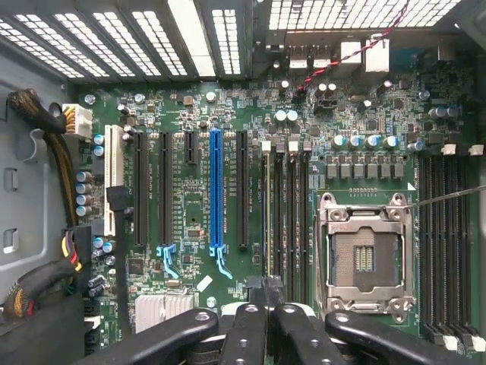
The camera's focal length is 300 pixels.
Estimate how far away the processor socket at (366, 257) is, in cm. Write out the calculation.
Real span ≈ 7.7 cm
Edges: (316, 257), (412, 257)
Span in pixels = 412 - 316 = 96 px
Distance = focal length · real span / span in pixels = 300 · 7.7 / 96 = 24.1 cm
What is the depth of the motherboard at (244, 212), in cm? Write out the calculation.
Real span ≈ 31.4 cm
Edges: (83, 222), (473, 199)
Span in pixels = √((473 - 83)² + (222 - 199)²) = 391 px
Distance = focal length · real span / span in pixels = 300 · 31.4 / 391 = 24.1 cm
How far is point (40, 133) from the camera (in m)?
0.201
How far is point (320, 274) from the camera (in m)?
0.229
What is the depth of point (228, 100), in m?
0.242
